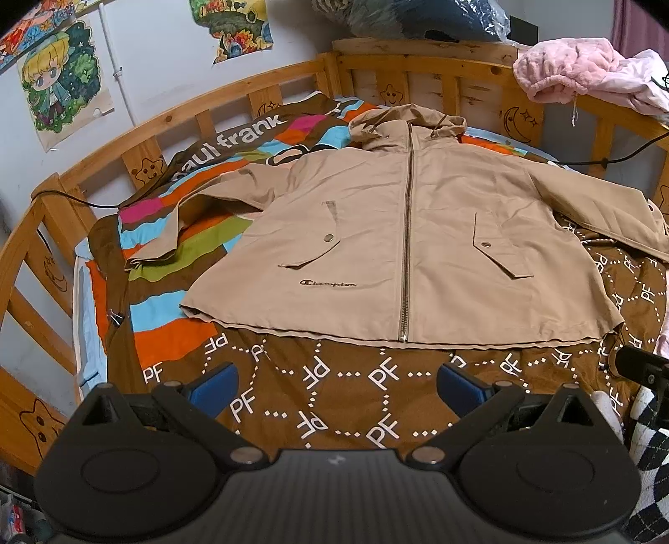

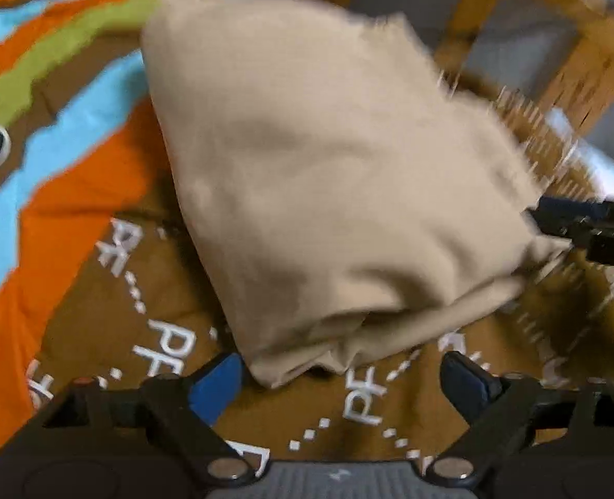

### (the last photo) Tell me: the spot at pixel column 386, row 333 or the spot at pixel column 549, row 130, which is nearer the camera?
The spot at pixel column 386, row 333.

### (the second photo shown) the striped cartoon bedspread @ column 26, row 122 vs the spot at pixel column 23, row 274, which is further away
The striped cartoon bedspread @ column 26, row 122.

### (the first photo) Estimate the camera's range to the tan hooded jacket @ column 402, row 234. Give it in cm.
46.2cm.

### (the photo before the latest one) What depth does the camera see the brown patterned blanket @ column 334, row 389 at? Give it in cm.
31.2cm.

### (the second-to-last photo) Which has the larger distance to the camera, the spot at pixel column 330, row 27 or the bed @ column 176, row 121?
The spot at pixel column 330, row 27.

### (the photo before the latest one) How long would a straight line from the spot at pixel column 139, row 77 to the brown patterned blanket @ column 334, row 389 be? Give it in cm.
101.1cm.

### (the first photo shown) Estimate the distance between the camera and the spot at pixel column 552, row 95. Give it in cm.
45.9cm.

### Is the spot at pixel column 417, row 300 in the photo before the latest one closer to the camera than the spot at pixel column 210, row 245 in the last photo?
No.

